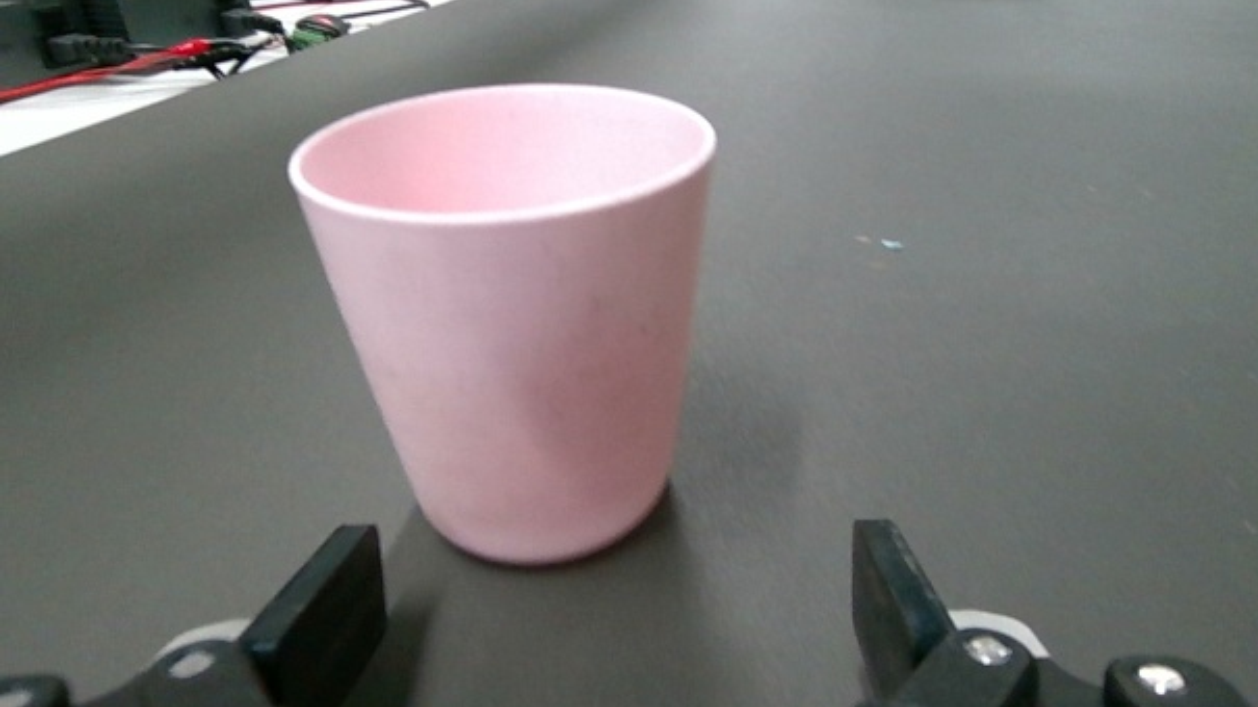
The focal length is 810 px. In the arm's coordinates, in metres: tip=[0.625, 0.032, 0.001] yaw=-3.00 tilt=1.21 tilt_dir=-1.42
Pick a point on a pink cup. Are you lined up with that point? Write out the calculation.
Pink cup: pixel (506, 231)
Going straight down, the gripper lands at: (621, 575)
Offset right in the picture: about -0.011 m
Offset up in the picture: about -0.013 m (as if seen from straight overhead; perspective puts the point's pixel above the landing spot)
Picture right, in the arm's axes = (cos(yaw), sin(yaw)) = (cos(-3.00), sin(-3.00)) = (-0.990, -0.141)
Picture up, in the arm's axes = (-sin(yaw), cos(yaw)) = (0.141, -0.990)
Move = offset right * picture right + offset up * picture up = -0.011 * (-0.990, -0.141) + (-0.013) * (0.141, -0.990) = (0.009, 0.014) m
Goal = tip + move = (0.625, 0.032) + (0.009, 0.014) = (0.634, 0.046) m
Distance to move = sqrt(0.009^2 + 0.014^2) = 0.017 m
Lined up (within 0.02 m)? 0.017 < 0.02, so yes
